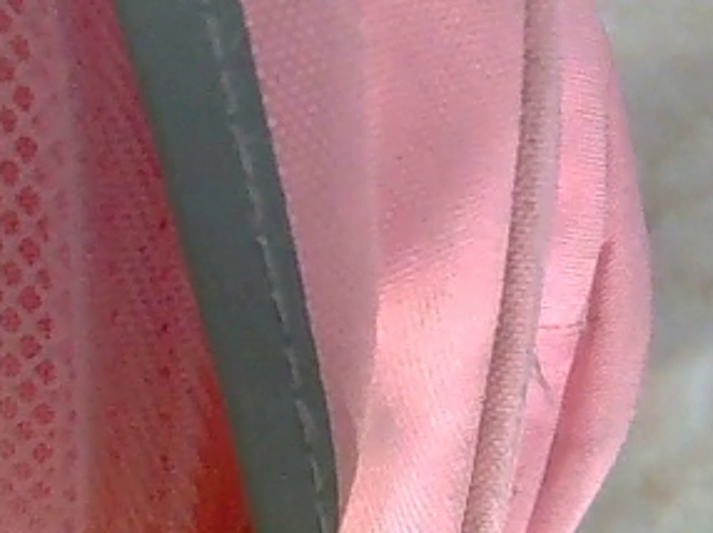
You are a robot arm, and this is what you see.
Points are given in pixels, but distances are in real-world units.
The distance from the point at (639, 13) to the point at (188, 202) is 29.0 centimetres.
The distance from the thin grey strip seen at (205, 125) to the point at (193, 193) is 0.5 centimetres.
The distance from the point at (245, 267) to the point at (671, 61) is 30.3 centimetres.
